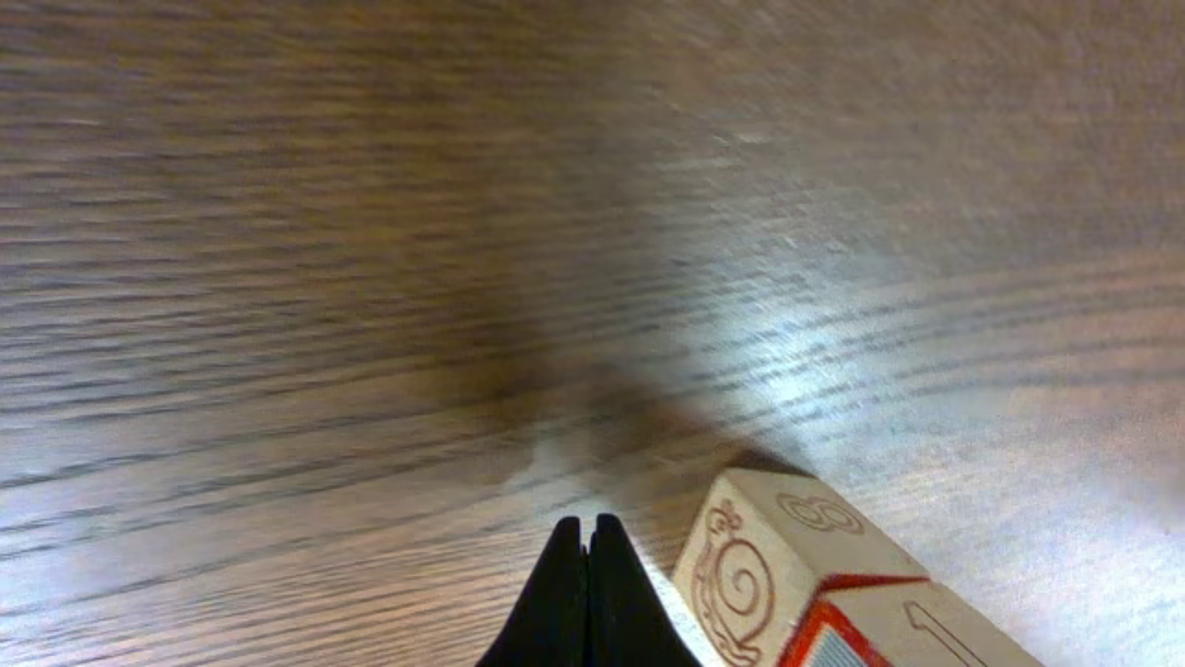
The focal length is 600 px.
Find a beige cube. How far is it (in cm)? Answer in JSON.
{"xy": [784, 545], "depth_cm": 10.2}
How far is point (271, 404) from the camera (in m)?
0.085
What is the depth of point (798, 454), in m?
0.128
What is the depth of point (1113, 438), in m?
0.173
